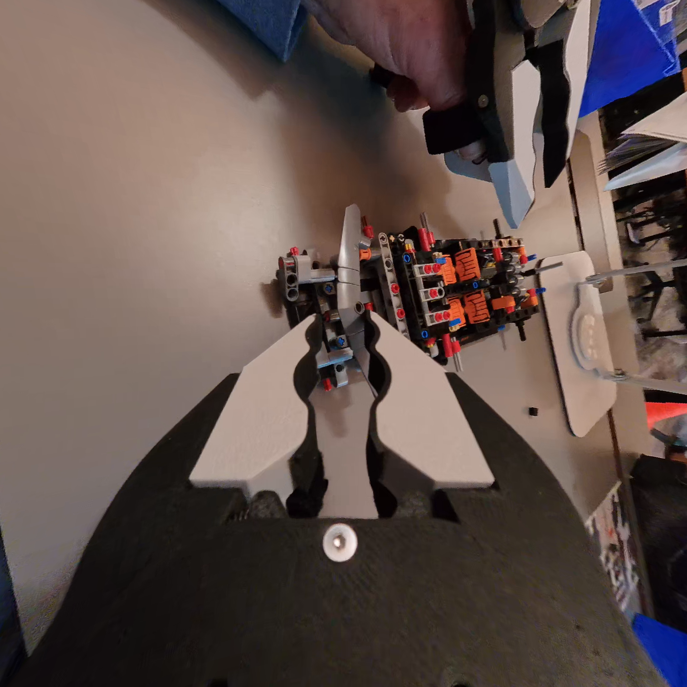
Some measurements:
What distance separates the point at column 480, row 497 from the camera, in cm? The distance between the lens and the point at column 480, row 497 is 6.0cm.
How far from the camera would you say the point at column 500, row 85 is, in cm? The depth of the point at column 500, row 85 is 14.1cm.
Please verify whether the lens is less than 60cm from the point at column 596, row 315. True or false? True
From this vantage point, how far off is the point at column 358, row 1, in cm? The z-distance from the camera to the point at column 358, row 1 is 14.8cm.
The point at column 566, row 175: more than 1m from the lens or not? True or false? False
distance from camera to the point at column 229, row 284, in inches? The camera is separated from the point at column 229, row 284 by 6.1in.
